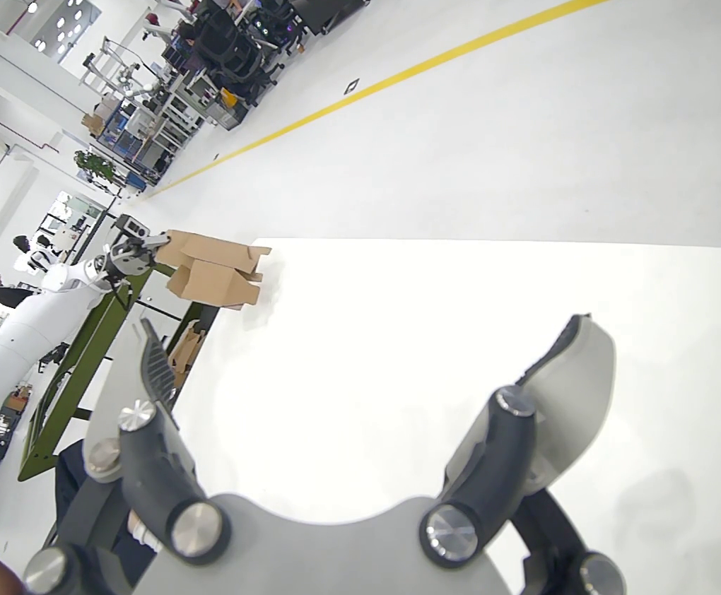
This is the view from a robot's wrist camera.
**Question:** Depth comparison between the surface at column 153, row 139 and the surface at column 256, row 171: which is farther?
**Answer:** the surface at column 153, row 139

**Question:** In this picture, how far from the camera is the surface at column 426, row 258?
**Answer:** approximately 45.9 centimetres

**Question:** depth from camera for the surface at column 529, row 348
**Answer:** approximately 32.9 centimetres

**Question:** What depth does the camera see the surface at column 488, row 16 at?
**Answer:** approximately 171.3 centimetres

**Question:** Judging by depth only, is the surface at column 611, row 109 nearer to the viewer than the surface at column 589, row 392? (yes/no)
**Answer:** no

